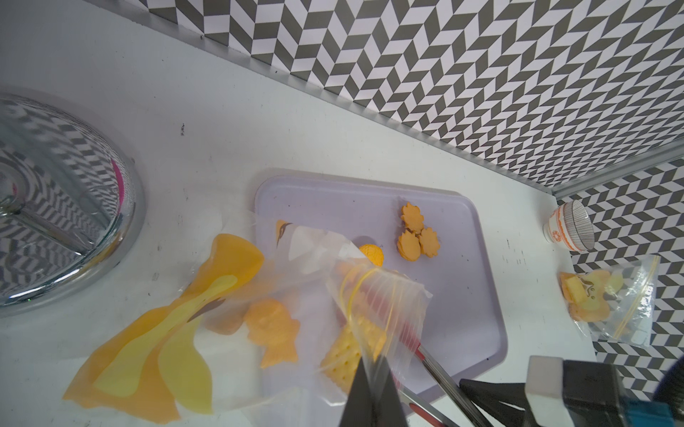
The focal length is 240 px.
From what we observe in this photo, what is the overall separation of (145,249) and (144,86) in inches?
6.13

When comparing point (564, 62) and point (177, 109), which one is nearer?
point (177, 109)

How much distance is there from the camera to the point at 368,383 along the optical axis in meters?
0.076

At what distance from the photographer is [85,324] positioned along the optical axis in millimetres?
177

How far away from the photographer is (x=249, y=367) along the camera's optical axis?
0.212m

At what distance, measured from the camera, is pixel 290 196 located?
0.288 m

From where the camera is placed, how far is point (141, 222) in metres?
0.205

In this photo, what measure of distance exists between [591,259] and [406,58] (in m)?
0.754

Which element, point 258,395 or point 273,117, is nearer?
point 258,395

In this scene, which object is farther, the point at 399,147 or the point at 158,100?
the point at 399,147

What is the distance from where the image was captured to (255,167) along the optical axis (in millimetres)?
275

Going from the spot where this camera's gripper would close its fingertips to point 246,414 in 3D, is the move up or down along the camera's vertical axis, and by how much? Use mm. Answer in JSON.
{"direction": "down", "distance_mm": 105}

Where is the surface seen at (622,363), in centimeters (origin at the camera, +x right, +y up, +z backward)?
(66.9, -32.9, -59.5)

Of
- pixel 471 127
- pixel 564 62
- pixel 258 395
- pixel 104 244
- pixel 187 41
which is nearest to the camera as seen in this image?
pixel 104 244

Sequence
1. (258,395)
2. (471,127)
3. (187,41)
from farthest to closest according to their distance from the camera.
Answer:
(471,127), (187,41), (258,395)

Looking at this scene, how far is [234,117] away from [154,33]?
4.36 inches

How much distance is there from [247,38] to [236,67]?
36mm

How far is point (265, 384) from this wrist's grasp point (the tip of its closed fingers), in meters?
0.168

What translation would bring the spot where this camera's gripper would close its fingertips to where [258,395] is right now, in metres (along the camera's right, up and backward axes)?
(-0.087, -0.093, -0.117)

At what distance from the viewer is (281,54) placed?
31.9 centimetres

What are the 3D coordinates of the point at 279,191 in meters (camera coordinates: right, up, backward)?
(-0.089, 0.035, -0.282)

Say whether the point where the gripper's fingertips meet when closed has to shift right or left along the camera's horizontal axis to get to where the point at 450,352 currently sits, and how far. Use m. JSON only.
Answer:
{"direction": "right", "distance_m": 0.139}

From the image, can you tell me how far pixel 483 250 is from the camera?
1.513ft

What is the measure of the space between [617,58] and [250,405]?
0.622 meters

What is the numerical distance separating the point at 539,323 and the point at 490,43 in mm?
506

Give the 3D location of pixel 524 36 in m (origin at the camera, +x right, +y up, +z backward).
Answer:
(0.222, 0.232, -0.316)

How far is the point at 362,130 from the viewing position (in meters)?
0.377
